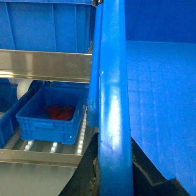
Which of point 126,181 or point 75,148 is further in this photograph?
point 75,148

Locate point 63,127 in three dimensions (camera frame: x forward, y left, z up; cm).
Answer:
(87.2, 18.2, -15.7)

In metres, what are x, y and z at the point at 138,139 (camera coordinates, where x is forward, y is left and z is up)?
(0.233, -0.057, -0.058)

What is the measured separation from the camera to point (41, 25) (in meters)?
0.497

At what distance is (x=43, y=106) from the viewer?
1.195 m

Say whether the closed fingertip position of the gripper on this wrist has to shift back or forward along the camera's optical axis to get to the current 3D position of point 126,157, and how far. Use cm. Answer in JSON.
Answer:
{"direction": "back", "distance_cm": 3.0}

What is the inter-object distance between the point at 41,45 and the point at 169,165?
0.488m

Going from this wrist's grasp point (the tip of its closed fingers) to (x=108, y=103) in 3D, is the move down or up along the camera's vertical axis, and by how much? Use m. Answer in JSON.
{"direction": "up", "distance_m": 0.022}

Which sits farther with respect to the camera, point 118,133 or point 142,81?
point 142,81

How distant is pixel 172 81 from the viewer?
0.283 metres

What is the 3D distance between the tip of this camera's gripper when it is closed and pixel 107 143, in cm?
2.8

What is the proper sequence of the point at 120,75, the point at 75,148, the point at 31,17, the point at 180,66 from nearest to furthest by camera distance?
the point at 120,75, the point at 180,66, the point at 31,17, the point at 75,148

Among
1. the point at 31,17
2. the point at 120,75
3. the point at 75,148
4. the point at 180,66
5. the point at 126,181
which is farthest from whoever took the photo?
the point at 75,148

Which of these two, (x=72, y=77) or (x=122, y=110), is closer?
(x=122, y=110)

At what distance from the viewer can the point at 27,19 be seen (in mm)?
489

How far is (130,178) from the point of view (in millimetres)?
90

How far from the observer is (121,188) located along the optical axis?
2.51 inches

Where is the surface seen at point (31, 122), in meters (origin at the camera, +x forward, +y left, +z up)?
(0.874, 0.352, -0.131)

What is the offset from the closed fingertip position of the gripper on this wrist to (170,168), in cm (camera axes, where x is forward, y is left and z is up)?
(11.6, -8.7, -6.8)

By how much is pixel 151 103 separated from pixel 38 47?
424mm

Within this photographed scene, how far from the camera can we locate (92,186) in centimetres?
6.8

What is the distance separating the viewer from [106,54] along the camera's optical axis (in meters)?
0.100

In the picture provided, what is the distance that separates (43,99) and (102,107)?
3.880ft

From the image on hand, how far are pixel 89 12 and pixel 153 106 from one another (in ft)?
1.177

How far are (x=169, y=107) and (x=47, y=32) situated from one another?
16.54 inches

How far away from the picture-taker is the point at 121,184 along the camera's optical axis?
64 millimetres

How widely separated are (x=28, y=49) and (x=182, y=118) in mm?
501
